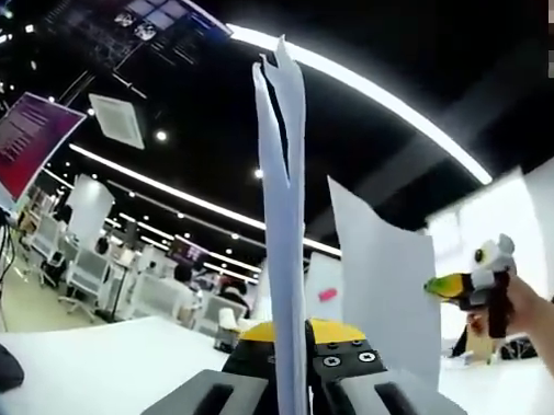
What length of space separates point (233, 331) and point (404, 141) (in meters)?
2.40

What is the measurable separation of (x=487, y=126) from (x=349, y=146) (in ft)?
5.42

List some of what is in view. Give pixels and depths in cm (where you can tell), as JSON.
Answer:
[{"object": "black ceiling", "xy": [398, 45], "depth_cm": 134.3}, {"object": "magenta screen", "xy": [20, 143]}]

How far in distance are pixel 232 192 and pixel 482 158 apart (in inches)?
150.46

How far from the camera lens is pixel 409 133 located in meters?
2.04

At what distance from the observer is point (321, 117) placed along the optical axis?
2270 mm

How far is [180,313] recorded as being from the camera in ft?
6.54

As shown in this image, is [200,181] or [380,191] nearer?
[380,191]

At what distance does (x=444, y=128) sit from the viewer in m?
1.82

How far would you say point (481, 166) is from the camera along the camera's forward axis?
5.175ft

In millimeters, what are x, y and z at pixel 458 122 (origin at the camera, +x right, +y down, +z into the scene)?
(1806, -888, 1690)

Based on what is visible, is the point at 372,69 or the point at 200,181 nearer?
the point at 372,69

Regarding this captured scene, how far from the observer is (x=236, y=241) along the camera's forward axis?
16.634 ft

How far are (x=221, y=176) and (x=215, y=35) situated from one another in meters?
3.23

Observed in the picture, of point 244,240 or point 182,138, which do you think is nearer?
point 182,138

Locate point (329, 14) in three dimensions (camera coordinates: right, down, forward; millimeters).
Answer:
(365, -1522, 1310)

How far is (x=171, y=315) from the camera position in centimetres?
187.8

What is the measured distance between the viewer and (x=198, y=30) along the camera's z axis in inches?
18.76
